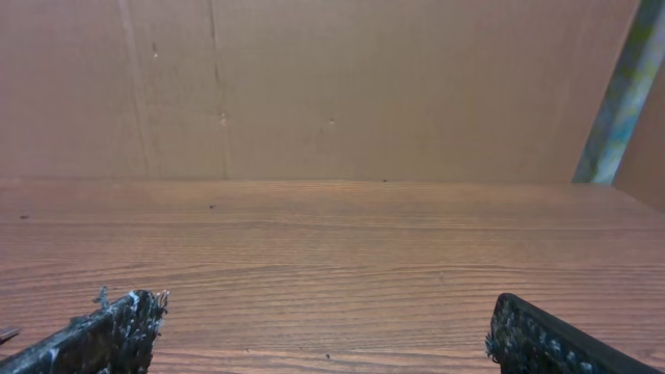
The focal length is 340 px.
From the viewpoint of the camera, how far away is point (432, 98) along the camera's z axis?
0.579m

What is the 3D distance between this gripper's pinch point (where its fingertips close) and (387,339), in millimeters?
243

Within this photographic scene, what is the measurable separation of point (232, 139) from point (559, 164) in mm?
611

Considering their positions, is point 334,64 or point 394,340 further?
point 334,64

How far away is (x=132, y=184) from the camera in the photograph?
62.4 centimetres

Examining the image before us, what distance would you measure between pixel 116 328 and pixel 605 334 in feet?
1.304

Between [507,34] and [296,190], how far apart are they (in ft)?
1.410

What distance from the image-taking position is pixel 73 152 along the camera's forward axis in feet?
2.019

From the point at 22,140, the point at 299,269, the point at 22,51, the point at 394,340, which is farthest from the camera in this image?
the point at 22,140

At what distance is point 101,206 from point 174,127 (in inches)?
6.92

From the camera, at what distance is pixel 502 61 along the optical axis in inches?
21.83

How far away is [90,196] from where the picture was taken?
0.581m

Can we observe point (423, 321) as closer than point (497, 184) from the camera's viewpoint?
Yes

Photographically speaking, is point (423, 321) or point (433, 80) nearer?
point (423, 321)

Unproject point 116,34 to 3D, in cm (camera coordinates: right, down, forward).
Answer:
(-34.2, -24.1, 53.5)

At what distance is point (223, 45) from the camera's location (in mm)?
543

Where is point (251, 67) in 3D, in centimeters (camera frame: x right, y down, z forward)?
(-12.9, -19.6, 55.7)

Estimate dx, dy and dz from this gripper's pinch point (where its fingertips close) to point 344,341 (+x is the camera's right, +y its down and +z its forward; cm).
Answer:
(1.3, 10.8, 21.2)

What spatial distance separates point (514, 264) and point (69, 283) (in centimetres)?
52.1

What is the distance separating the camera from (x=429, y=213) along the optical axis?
517 mm

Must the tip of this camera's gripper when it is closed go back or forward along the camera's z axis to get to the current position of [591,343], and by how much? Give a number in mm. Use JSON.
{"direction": "back", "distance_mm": 29}

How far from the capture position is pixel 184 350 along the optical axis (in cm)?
29.8

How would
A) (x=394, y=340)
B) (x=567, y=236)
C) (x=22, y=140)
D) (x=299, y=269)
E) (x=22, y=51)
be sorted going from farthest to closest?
(x=22, y=140)
(x=22, y=51)
(x=567, y=236)
(x=299, y=269)
(x=394, y=340)

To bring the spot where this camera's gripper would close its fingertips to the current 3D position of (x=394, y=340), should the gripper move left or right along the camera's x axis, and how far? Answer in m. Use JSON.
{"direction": "right", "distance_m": 0.059}

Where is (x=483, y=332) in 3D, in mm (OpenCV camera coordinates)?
(143, 138, 313)

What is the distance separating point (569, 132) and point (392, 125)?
32.4 centimetres

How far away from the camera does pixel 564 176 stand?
64.1 cm
